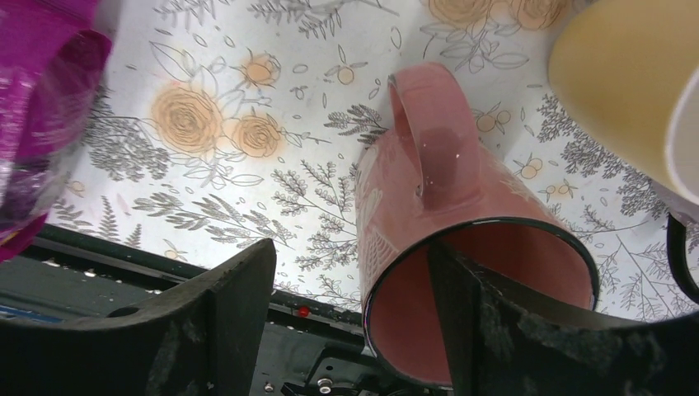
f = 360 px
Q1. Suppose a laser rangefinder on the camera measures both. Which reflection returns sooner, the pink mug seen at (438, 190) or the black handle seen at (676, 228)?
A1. The pink mug.

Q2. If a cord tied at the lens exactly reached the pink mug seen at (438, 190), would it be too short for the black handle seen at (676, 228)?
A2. Yes.

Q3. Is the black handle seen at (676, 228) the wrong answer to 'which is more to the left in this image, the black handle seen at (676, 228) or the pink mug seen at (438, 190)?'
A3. Yes.

